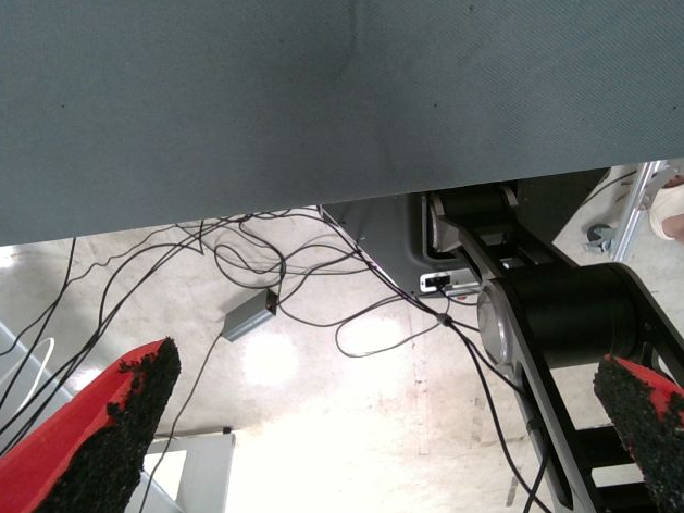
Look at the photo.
How much farther than pixel column 222, row 29 is pixel column 662, row 112 from the camera? Round it. 3 cm
Pixel column 605, row 134 and pixel column 328, row 260: which is further from the camera? pixel column 328, row 260
quick q: pixel column 142, row 103 under 40 cm from the cam? True or false? true
Pixel column 509, row 209 is less than 160 cm from camera, true? True or false? true
pixel column 438, row 399 further than 78 cm from cam
True or false? true
